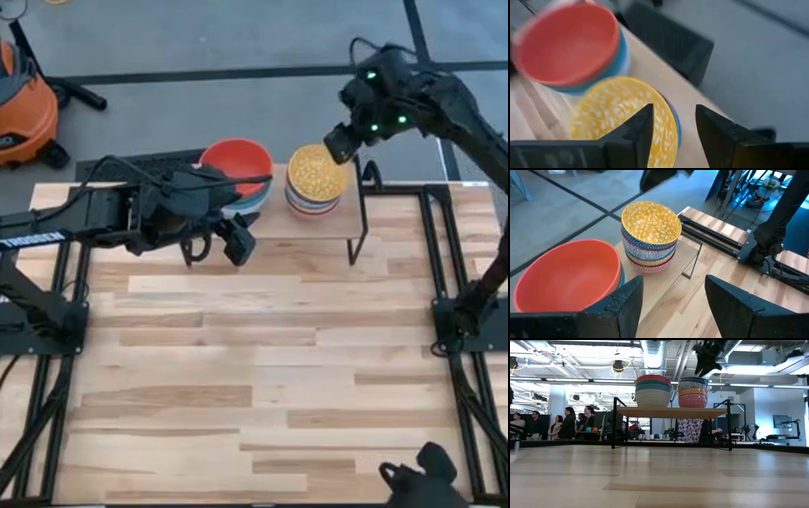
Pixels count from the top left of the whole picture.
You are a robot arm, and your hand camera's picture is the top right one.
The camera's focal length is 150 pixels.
Tell me the width of the red bowl near [568, 42] in the real world.
A: 6 inches
B: 10 inches
C: 3 inches
D: 16 inches
Answer:
A
